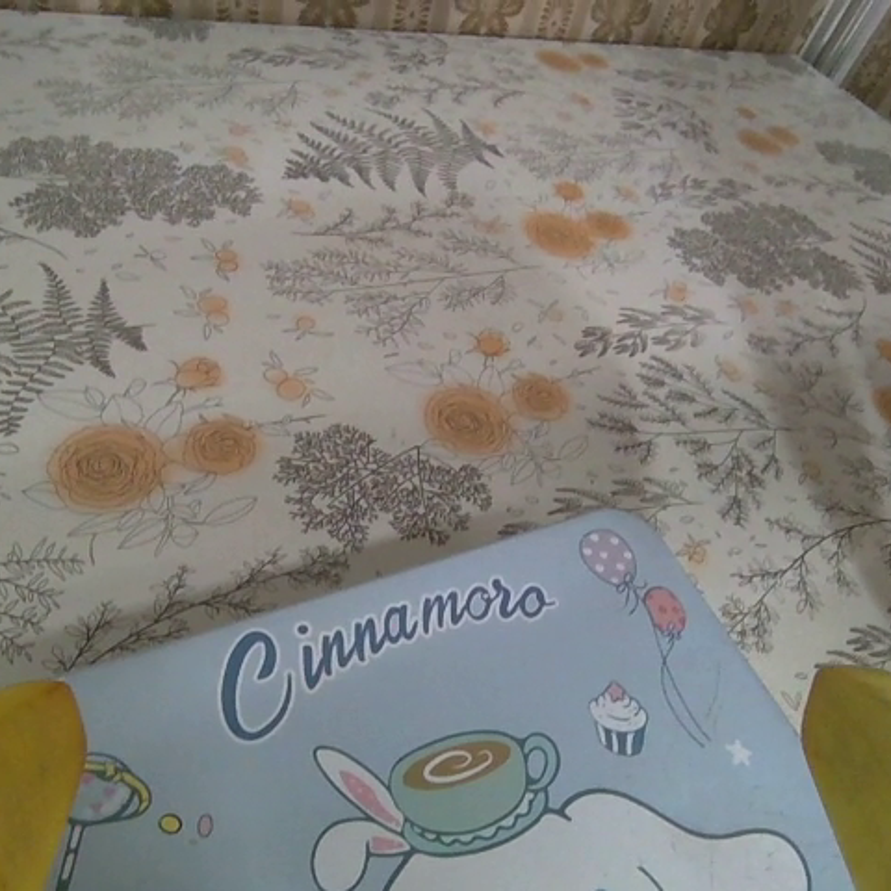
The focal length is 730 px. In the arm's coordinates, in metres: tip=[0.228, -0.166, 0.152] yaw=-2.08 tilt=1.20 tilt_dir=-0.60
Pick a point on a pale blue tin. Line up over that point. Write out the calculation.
Pale blue tin: at (459, 745)
Where the gripper would land: (366, 839)
Error right in the picture ~ 0.019 m
Error up in the picture ~ 0.020 m
Picture right, in the arm's axes = (cos(yaw), sin(yaw)) = (cos(-2.08), sin(-2.08)) = (-0.487, -0.873)
Picture up, in the arm's axes = (-sin(yaw), cos(yaw)) = (0.873, -0.487)
Move = error right * picture right + error up * picture up = 0.019 * (-0.487, -0.873) + 0.020 * (0.873, -0.487) = (0.008, -0.026) m
Target = tip + move = (0.228, -0.166) + (0.008, -0.026) = (0.236, -0.192) m
Distance to move = sqrt(0.008**2 + (-0.026)**2) = 0.027 m
Lined up to begin with (within 0.02 m)? 0.027 >= 0.02, so no
